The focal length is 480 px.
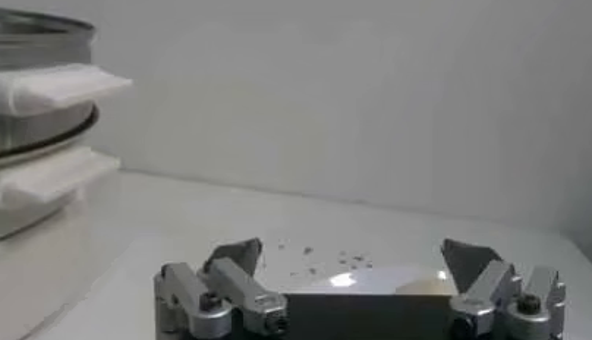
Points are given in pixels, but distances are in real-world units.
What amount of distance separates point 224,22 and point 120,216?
0.275 metres

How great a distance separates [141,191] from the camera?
1.964 ft

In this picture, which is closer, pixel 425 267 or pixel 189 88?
pixel 425 267

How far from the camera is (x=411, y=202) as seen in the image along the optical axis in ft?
2.110

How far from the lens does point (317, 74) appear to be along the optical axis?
0.614m

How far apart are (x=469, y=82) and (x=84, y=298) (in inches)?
18.53

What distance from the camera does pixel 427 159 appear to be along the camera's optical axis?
61.9cm

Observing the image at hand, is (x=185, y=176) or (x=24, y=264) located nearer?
(x=24, y=264)

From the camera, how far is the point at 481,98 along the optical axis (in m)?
0.578

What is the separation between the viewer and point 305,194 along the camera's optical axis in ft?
2.160

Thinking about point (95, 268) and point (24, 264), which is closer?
point (24, 264)

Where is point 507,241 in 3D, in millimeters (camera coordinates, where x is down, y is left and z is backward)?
(89, -267, -592)

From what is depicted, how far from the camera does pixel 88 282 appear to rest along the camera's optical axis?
420 millimetres

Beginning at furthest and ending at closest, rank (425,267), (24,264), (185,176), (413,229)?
1. (185,176)
2. (413,229)
3. (425,267)
4. (24,264)

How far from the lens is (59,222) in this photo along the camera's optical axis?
1.157 feet

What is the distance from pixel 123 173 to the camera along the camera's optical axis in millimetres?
641

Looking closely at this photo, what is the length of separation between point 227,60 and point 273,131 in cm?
11.1

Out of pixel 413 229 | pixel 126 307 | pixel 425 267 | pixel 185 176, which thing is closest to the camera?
pixel 126 307

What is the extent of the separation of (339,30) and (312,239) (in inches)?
10.19

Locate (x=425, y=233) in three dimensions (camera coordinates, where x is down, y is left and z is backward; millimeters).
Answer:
(78, -161, -589)

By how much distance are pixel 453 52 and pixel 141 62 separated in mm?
416

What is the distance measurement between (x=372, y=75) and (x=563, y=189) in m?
0.287

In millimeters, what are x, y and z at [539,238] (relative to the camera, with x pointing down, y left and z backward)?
(89, -320, -613)
